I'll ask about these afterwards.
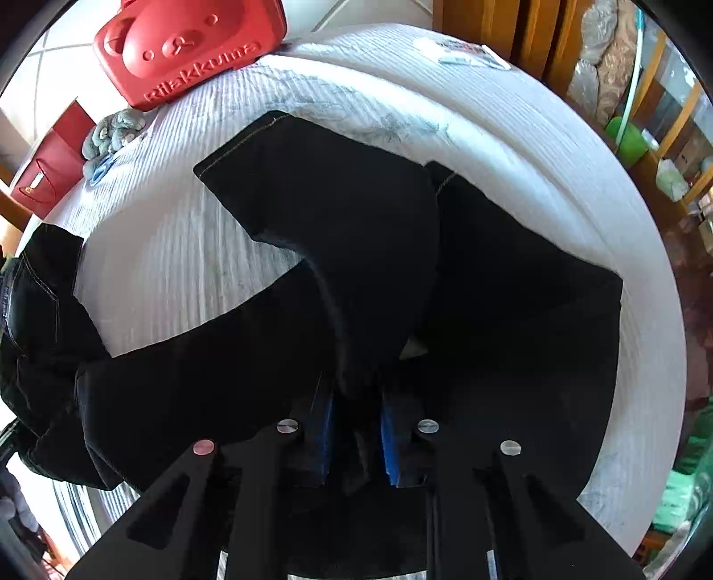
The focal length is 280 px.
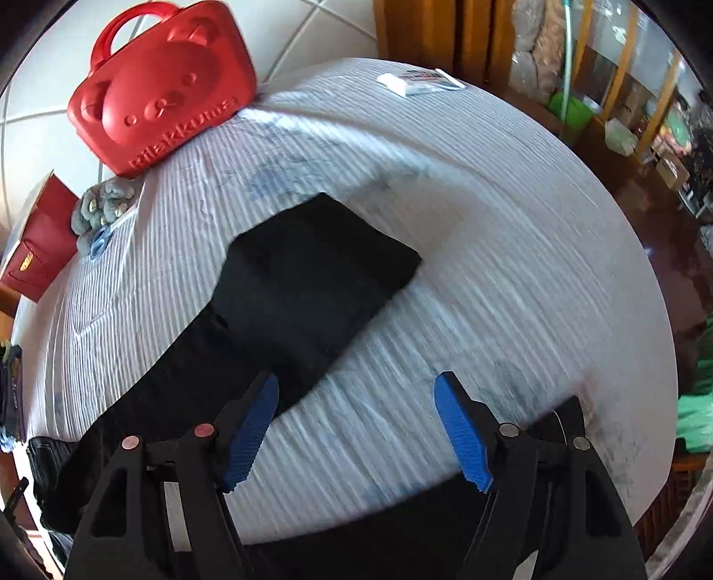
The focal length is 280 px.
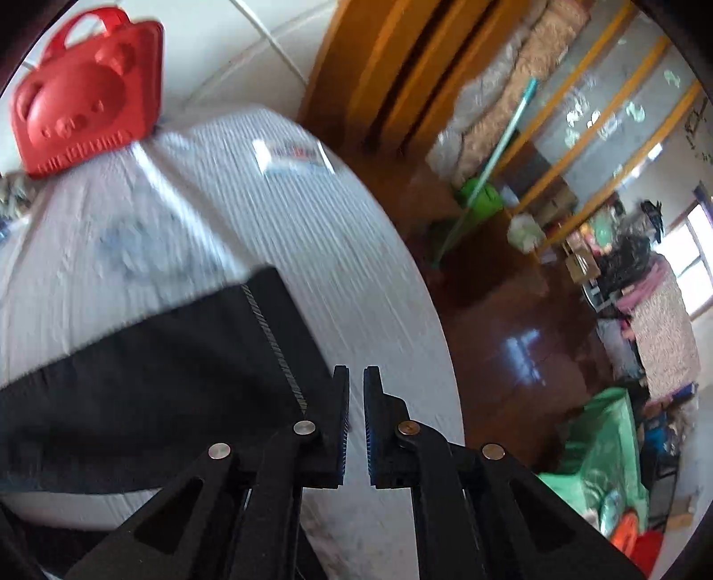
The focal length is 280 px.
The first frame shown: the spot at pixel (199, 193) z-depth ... 0.197 m
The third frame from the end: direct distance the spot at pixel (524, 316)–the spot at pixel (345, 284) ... 0.101 m
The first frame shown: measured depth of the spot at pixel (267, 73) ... 0.270 m
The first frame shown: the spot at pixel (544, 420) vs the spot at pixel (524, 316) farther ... The spot at pixel (524, 316)
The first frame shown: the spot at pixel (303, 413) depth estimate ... 0.086 m
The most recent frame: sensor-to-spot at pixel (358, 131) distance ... 0.718 m
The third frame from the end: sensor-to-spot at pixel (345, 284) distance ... 0.126 m
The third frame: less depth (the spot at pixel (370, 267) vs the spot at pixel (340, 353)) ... The spot at pixel (340, 353)
